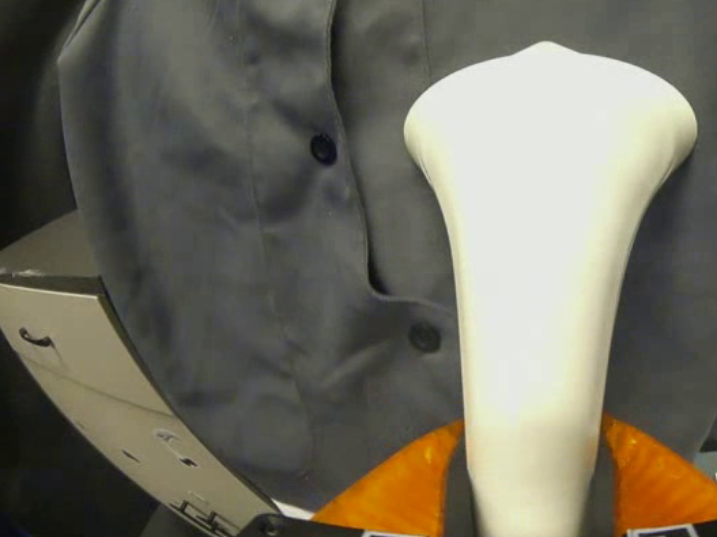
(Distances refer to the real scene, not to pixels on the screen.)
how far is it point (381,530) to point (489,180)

approx. 11.2 centimetres

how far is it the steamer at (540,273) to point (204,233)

approx. 21.3 centimetres

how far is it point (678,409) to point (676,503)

approx. 14.8 centimetres

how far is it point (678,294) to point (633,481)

approx. 12.0 centimetres

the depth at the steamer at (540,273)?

approx. 10.9 centimetres

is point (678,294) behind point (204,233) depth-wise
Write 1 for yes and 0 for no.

0

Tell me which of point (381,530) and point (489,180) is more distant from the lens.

point (489,180)

